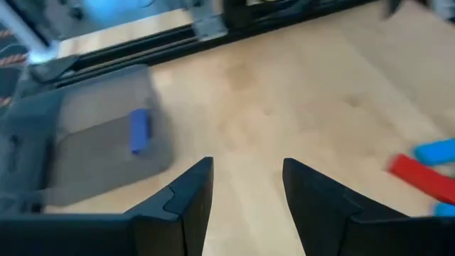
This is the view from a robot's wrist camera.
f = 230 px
How far would my fingertips travel in a straight line to get to the blue block at (435, 153) (millimetres)? Answer in a sentence.
The distance separating the blue block at (435, 153) from the fingertips is 290 mm.
